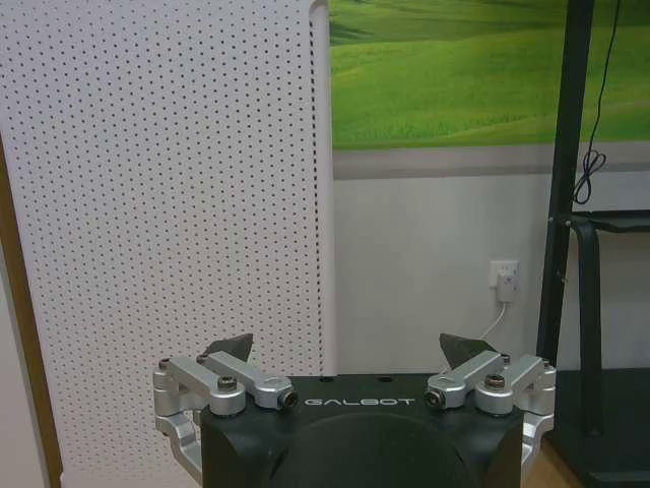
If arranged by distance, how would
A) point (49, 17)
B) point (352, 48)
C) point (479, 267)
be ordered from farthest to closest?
point (479, 267) → point (352, 48) → point (49, 17)

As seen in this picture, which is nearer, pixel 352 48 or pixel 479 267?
pixel 352 48

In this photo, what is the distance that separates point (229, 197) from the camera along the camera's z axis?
66.8cm

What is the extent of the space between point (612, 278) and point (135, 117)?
52.97 inches

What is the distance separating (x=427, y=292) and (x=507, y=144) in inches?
19.24

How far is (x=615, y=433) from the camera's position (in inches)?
37.47

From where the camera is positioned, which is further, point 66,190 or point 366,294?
point 366,294

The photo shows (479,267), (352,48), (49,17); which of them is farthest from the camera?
(479,267)

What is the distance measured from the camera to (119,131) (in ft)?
2.13

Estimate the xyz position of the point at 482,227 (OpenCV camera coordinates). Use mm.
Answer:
(469, -69, 1187)

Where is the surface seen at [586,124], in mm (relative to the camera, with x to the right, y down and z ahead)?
(736, -355, 1114)

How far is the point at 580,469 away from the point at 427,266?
0.61 meters

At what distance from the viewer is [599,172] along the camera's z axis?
1.15 meters

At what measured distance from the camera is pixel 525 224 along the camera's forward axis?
1181mm

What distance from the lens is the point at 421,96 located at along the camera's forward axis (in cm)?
111.2

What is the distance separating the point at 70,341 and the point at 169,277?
0.763ft

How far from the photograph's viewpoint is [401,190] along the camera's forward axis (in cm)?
117.1

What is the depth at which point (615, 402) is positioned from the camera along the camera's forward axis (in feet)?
3.51

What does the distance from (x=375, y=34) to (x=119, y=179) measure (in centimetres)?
79.1

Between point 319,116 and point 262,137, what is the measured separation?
0.322 feet

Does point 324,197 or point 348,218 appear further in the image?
point 348,218

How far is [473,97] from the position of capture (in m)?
1.11

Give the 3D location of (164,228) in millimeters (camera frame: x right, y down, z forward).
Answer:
(-277, -38, 682)
